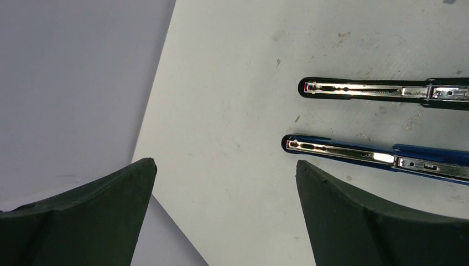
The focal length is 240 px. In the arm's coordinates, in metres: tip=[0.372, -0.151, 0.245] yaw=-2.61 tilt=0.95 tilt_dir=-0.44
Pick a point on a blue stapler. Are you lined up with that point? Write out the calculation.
Blue stapler: at (438, 163)
Spot straight below the gripper: (336, 129)
Offset right in the image ≈ 0.112 m
Offset up in the image ≈ -0.025 m
Image right, in the arm's axes = (cos(yaw), sin(yaw)) = (cos(-2.61), sin(-2.61)) = (-0.862, -0.507)
Image up, in the arm's axes = (-sin(yaw), cos(yaw)) = (0.507, -0.862)
Move = offset right × image right + offset up × image up = 0.112 × (-0.862, -0.507) + (-0.025) × (0.507, -0.862) = (-0.109, -0.035) m
New position = tip + move = (0.372, -0.151) + (-0.109, -0.035) = (0.263, -0.186) m
Distance to move = √((-0.109)² + (-0.035)²) = 0.114 m
Lined up (within 0.02 m)? 0.114 ≥ 0.02, so no
